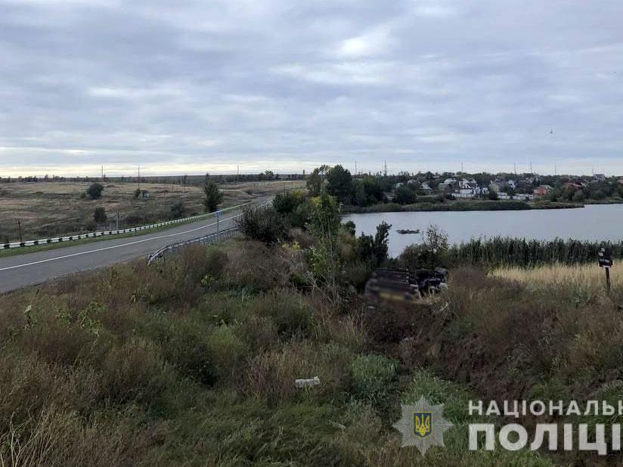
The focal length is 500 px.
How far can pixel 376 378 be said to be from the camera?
26.4 feet

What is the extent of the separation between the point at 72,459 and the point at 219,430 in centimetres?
186

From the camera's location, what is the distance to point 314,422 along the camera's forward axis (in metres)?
5.98

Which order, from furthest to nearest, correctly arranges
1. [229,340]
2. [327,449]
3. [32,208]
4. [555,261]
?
[32,208], [555,261], [229,340], [327,449]

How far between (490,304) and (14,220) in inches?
2597

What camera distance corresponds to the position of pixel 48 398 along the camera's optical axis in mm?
4646

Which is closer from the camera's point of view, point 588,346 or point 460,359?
point 588,346

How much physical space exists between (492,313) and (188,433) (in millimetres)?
6480

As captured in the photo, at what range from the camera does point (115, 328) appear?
8.21 m

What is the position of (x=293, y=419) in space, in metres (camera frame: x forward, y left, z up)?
(5.98, 0.21, -2.22)

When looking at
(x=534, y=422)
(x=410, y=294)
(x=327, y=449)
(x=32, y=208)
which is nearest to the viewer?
(x=327, y=449)

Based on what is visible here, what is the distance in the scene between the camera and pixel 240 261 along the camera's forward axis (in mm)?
17129

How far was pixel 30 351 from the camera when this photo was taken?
596 centimetres

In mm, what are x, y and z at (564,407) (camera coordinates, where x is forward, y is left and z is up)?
(6329, -3254, -2243)

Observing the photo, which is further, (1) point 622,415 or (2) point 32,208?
(2) point 32,208

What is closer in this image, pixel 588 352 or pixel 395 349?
pixel 588 352

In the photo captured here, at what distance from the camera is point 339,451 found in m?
5.17

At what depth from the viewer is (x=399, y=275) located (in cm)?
1615

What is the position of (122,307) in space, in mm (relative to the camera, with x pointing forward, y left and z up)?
(9416, 3509, -1374)

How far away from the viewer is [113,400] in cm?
566

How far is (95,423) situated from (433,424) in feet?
12.2

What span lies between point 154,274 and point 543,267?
14.1 m

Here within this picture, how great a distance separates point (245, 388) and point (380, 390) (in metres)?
2.17
